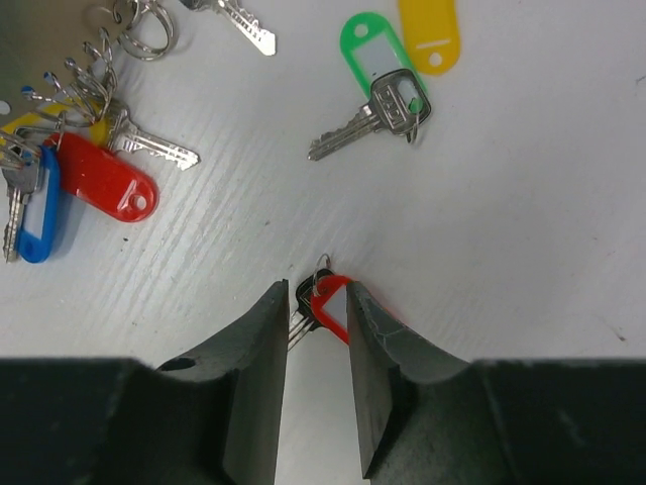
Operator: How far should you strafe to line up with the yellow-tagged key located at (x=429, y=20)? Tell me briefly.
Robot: Roughly 0.045 metres to the right.
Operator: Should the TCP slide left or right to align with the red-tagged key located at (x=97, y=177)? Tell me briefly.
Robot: Going by the photo, left.
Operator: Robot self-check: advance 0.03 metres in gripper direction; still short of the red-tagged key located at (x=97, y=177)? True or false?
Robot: True
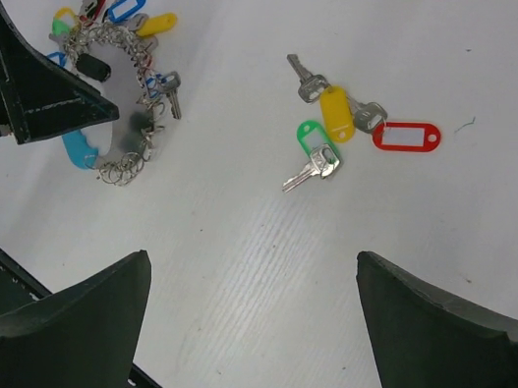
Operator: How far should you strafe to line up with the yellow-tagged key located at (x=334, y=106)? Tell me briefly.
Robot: Roughly 0.065 metres to the right.
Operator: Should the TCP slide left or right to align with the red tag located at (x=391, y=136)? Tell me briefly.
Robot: Going by the photo, right.
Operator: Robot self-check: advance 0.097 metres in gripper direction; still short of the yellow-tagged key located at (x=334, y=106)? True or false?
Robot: True
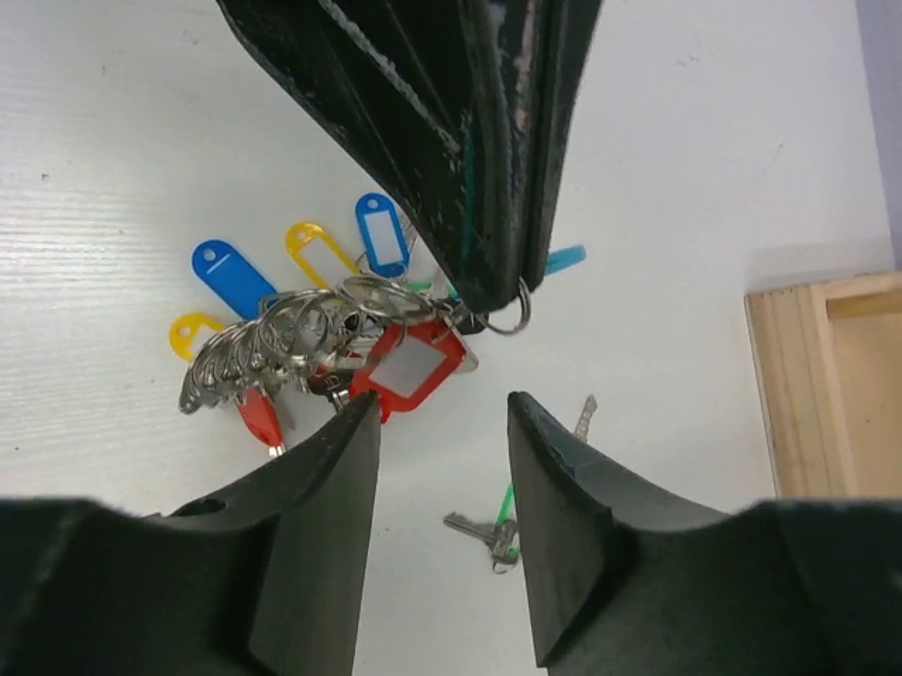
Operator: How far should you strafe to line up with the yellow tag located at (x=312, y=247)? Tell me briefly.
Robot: Roughly 0.070 metres to the left.
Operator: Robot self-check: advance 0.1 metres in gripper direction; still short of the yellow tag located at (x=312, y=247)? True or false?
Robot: True
